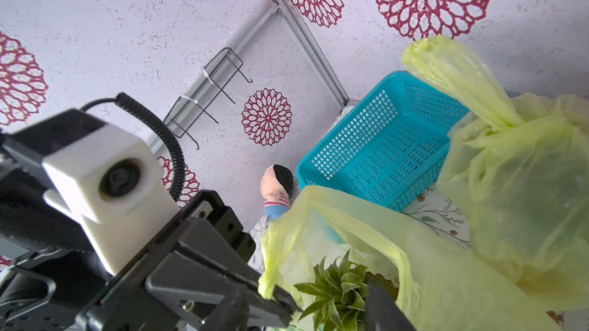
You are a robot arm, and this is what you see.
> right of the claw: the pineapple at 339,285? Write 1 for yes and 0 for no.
1
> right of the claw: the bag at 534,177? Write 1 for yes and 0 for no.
1
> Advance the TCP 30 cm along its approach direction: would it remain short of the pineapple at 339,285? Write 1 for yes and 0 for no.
0
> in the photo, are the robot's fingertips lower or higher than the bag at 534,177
lower
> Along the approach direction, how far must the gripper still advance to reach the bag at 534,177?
about 10.3 cm
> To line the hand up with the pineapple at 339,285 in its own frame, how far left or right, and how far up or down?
right: 3.8 cm, down: 14.7 cm
